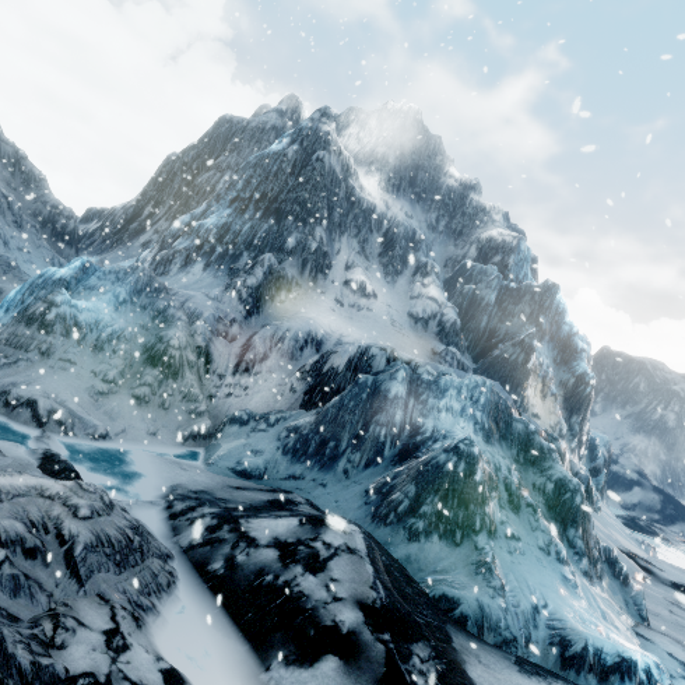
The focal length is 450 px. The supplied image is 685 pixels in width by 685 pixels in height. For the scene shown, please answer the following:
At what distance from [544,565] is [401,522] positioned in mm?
3803

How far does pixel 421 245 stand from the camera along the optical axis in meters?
34.4

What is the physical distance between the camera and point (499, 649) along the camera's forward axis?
798cm

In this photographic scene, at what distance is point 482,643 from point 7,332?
1419cm

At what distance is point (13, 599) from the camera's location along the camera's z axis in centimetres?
475

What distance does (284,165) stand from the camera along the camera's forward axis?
27495mm

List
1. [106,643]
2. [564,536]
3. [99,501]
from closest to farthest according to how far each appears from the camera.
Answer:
[106,643] < [99,501] < [564,536]

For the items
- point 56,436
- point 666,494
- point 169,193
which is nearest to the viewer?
point 56,436

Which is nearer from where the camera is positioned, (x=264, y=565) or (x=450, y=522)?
(x=264, y=565)

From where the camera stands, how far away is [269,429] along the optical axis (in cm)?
1428

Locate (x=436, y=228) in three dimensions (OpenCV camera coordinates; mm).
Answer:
(8142, -9821, 38611)

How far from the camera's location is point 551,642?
855 centimetres

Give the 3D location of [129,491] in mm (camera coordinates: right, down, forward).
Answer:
(-4507, 3147, 9429)

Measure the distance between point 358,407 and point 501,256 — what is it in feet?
82.7

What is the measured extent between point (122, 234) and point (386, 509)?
33473 millimetres

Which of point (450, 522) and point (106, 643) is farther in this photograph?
point (450, 522)

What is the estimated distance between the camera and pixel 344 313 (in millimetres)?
24734

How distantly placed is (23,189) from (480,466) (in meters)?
36.9

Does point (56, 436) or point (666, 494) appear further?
point (666, 494)

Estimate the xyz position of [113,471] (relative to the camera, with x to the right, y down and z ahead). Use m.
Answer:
(-5.21, 2.95, 10.17)

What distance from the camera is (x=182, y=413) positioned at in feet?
46.3

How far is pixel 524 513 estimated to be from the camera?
12.4 m

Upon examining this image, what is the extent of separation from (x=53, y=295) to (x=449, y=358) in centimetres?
1885
